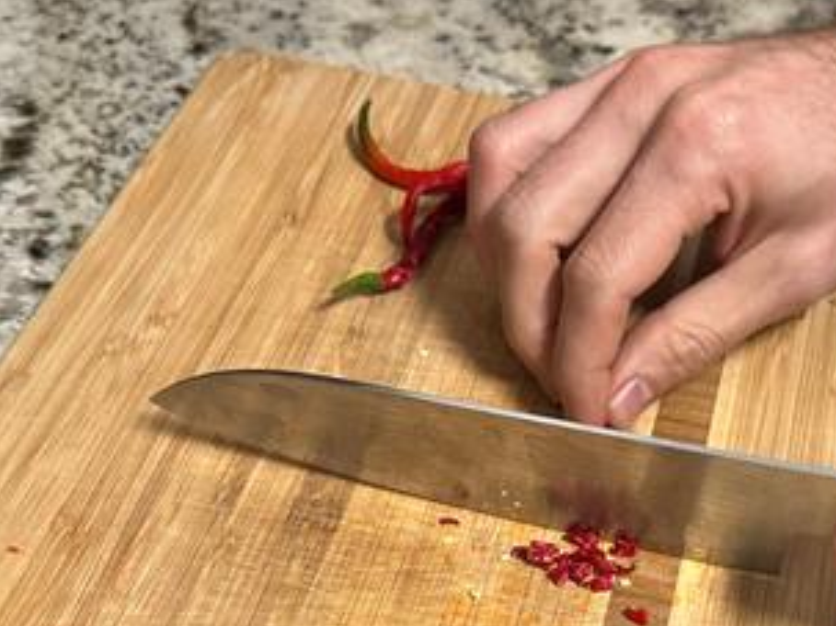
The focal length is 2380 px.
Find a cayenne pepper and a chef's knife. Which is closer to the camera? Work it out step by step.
Cayenne pepper: at (412, 210), depth ≈ 76.6 cm
Chef's knife: at (520, 464), depth ≈ 68.4 cm
Depths: 68.4 < 76.6
Answer: chef's knife
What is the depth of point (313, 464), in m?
0.70
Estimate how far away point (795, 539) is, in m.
0.68
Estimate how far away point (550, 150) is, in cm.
71.7
